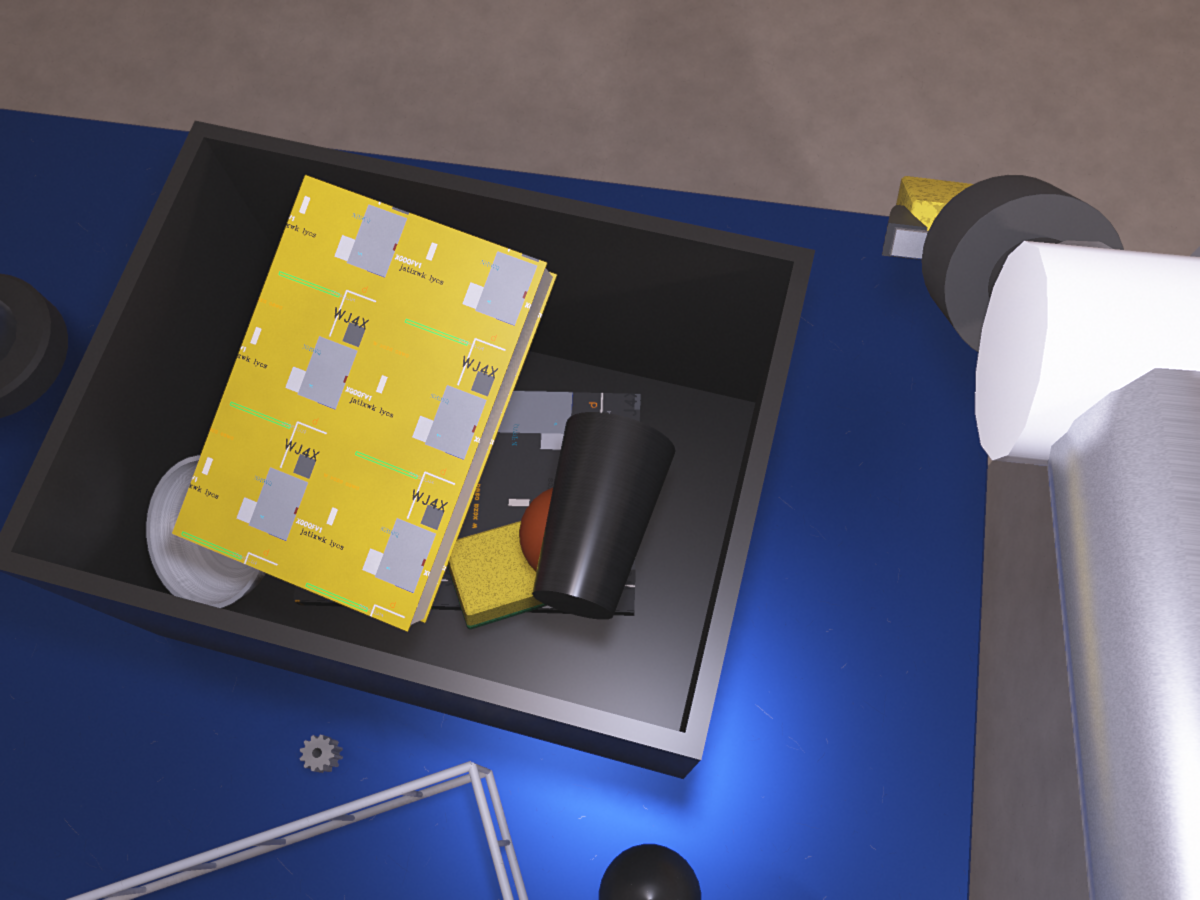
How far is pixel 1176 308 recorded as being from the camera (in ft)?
1.114

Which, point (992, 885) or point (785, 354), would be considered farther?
point (992, 885)

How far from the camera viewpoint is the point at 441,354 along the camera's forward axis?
1.918 feet

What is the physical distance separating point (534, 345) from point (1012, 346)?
49.8 centimetres

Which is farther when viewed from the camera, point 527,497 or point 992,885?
point 992,885

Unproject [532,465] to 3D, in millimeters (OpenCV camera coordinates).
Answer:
(-51, 12, 791)

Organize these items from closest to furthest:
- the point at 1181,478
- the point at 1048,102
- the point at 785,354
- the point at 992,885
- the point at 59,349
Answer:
the point at 1181,478 < the point at 785,354 < the point at 59,349 < the point at 992,885 < the point at 1048,102

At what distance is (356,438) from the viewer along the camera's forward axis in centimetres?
58.9

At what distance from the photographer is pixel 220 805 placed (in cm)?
73.2

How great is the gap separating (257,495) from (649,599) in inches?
11.88

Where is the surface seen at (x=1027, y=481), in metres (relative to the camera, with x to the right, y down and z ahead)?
(0.498, 0.037, 1.213)

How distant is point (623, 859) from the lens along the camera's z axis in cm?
66.4

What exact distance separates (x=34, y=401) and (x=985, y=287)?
728mm

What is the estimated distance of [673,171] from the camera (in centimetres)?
178.3

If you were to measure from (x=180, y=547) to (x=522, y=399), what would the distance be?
10.61 inches

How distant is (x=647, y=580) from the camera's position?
77.3cm

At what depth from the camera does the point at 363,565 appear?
1.926 feet
